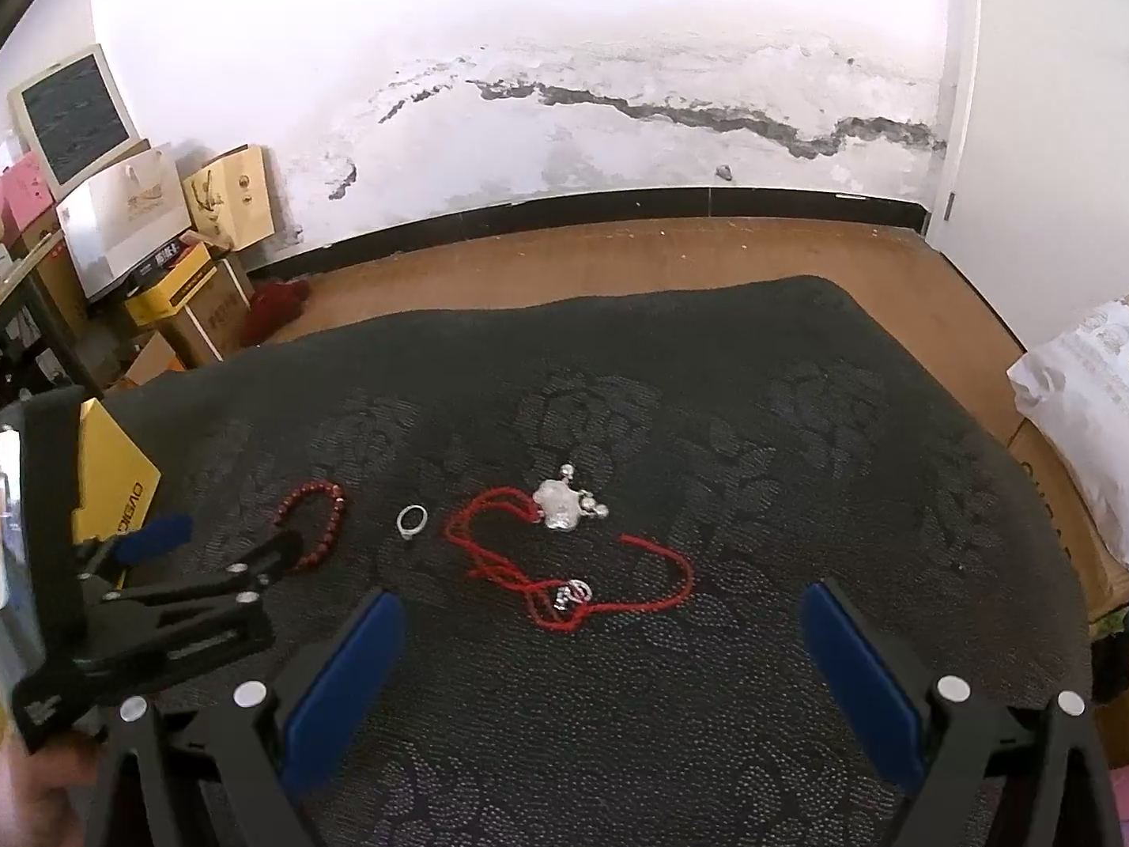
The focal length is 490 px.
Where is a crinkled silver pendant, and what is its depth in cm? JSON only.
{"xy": [564, 504], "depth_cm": 25.9}
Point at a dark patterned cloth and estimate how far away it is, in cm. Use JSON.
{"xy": [608, 790], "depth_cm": 17.2}
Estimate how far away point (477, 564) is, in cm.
24.7
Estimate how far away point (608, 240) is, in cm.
136.2
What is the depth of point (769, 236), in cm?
133.3
